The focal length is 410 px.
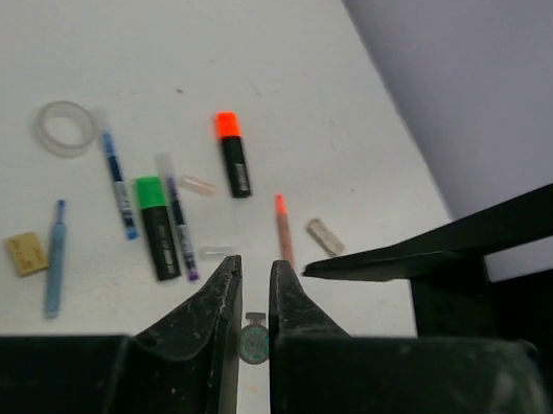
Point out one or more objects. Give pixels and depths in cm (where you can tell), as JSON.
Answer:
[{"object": "brass clip", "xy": [27, 253], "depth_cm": 33.6}, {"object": "green-capped highlighter", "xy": [157, 226], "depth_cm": 40.2}, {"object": "tape ring", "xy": [64, 129]}, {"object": "white eraser", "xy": [325, 234], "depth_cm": 51.9}, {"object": "light blue pen", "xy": [53, 258], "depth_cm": 34.9}, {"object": "orange-capped highlighter", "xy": [233, 153], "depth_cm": 48.2}]

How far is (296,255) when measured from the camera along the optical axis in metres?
0.497

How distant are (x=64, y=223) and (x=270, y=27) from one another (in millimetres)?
414

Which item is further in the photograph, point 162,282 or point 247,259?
point 247,259

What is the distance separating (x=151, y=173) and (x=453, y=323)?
32.9 centimetres

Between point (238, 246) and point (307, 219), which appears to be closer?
point (238, 246)

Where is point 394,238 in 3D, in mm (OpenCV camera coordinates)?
(173, 47, 602)

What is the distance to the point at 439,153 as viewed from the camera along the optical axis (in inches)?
29.05

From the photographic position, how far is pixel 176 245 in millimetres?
420

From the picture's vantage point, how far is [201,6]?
55.3 cm

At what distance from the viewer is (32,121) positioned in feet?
1.269

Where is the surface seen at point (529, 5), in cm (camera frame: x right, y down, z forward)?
(35.9, -28.5, 58.9)

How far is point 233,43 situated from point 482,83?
1.308 feet

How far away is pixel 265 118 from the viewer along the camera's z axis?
1.790ft

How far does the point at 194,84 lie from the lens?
50.4cm

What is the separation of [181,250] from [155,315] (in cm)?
7.0

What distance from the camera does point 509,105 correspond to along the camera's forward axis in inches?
25.08
